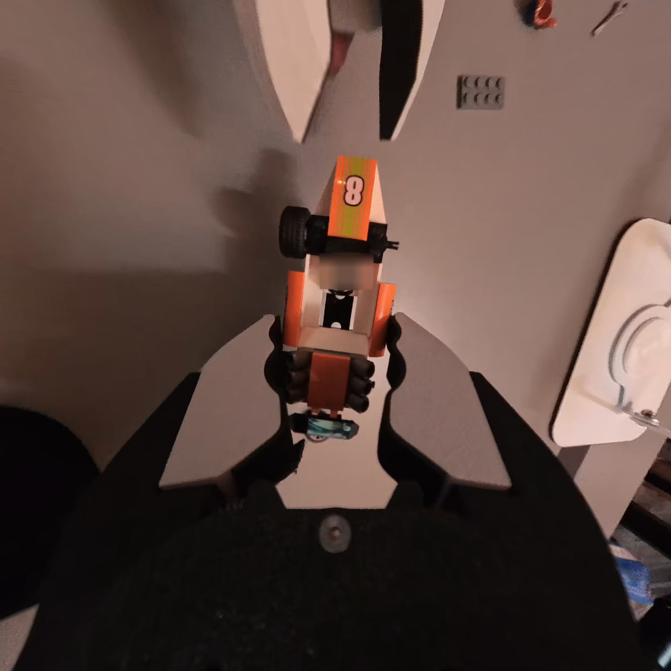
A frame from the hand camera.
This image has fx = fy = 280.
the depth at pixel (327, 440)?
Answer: I'd estimate 214 millimetres.
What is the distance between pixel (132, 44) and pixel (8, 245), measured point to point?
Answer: 108 millimetres
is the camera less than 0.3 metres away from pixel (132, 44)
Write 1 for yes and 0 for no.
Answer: 1
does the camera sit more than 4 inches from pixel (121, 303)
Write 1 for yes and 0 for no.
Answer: 1
